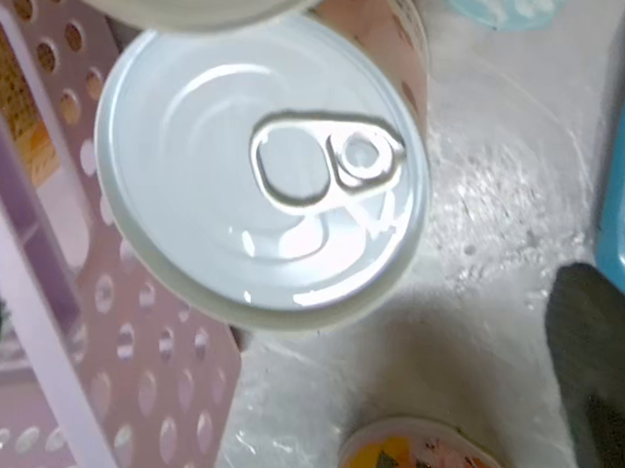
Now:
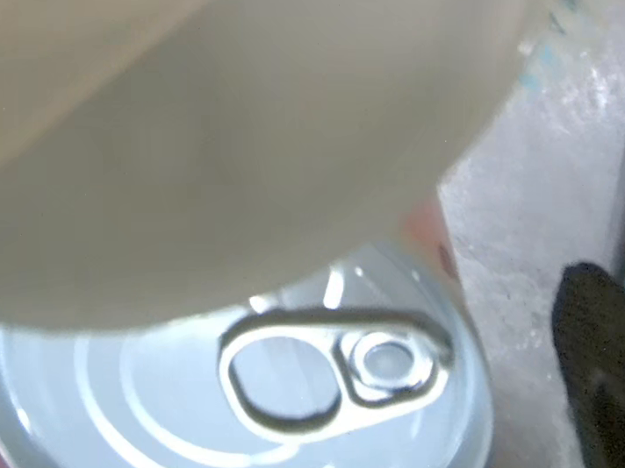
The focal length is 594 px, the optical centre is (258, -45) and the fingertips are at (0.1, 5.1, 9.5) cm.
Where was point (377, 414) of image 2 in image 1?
[352, 196]
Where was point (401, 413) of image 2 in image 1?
[368, 196]
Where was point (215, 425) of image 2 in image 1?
[244, 193]
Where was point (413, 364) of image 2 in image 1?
[378, 157]
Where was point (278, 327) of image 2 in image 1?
[291, 121]
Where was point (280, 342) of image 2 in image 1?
[292, 134]
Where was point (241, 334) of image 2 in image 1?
[266, 124]
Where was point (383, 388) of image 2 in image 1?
[358, 177]
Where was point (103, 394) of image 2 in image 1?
[171, 153]
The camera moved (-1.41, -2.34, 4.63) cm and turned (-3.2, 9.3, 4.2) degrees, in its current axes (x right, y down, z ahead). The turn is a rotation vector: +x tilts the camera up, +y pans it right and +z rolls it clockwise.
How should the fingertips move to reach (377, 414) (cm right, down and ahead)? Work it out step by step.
Match in image 1: (352, 196)
Lens distortion: small
With the camera's turn undone = (352, 196) rotated by (3.2, -9.3, -4.2) degrees = (270, 151)
Shift in y = 151 − 414 = -263 px
Pixels from centre = 151 − (-45) = 196 px
Depth = (focal length × move down − pixels from centre × move ahead) ÷ shift = (594 × (-2.34) − 196 × 4.63) ÷ (-263) = (-1389.96 − 907.48) ÷ (-263) = -2297.44 ÷ (-263) = 8.7 cm
Right of the camera ≈ 1.7 cm
Down from the camera ≈ 6.3 cm
Offset = (right, down, depth) − fingertips = (1.7, 6.3, 8.7) − (0.1, 5.1, 9.5) = (1.6, 1.2, -0.8) cm
Between the fingers? yes
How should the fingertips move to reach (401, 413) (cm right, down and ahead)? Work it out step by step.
Match in image 1: (368, 196)
Lens distortion: small
With the camera's turn undone = (368, 196) rotated by (3.2, -9.3, -4.2) degrees = (285, 149)
Shift in y = 149 − 413 = -264 px
Pixels from centre = 149 − (-45) = 194 px
Depth = (focal length × move down − pixels from centre × move ahead) ÷ shift = (594 × (-2.34) − 194 × 4.63) ÷ (-264) = (-1389.96 − 898.22) ÷ (-264) = -2288.18 ÷ (-264) = 8.7 cm
Right of the camera ≈ 2.1 cm
Down from the camera ≈ 6.3 cm
Offset = (right, down, depth) − fingertips = (2.1, 6.3, 8.7) − (0.1, 5.1, 9.5) = (2.0, 1.2, -0.8) cm
Between the fingers? maybe
